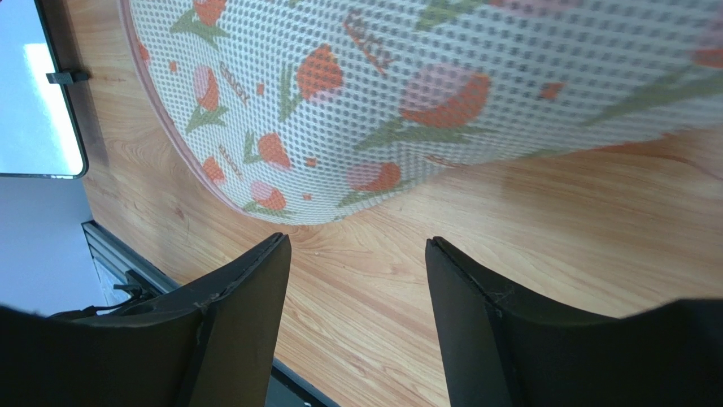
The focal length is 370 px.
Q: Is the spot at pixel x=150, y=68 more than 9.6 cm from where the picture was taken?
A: yes
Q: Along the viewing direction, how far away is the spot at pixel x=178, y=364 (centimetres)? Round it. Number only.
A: 6
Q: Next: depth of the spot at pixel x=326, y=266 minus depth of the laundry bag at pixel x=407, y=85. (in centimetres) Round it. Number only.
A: 15
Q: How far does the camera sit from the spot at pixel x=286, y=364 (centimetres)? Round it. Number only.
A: 35
